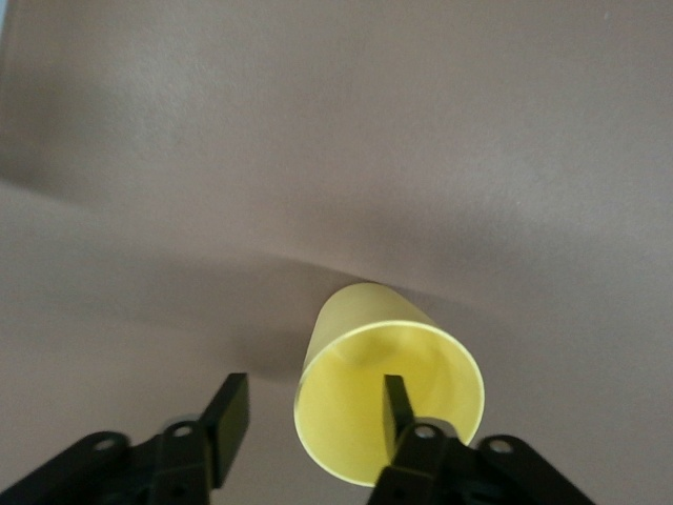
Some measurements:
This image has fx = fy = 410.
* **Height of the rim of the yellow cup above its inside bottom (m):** 0.080
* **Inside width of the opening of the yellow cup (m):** 0.071
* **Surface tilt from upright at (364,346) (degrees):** 82
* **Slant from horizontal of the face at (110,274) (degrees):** 0
